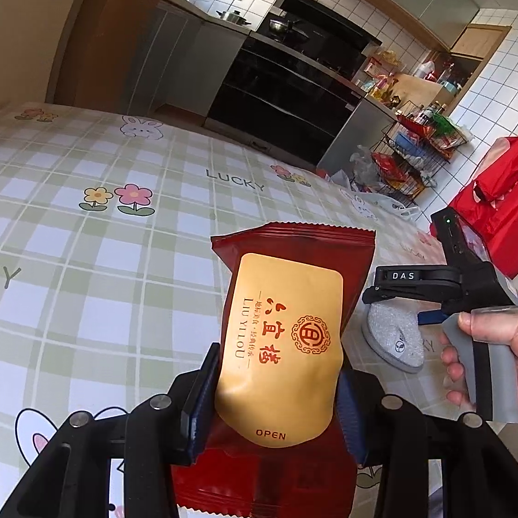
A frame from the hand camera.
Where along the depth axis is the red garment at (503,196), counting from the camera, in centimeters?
77.9cm
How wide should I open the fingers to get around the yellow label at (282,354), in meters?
0.043m
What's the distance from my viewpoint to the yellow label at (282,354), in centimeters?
9.7cm
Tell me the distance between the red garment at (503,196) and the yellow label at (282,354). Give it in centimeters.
114.1cm
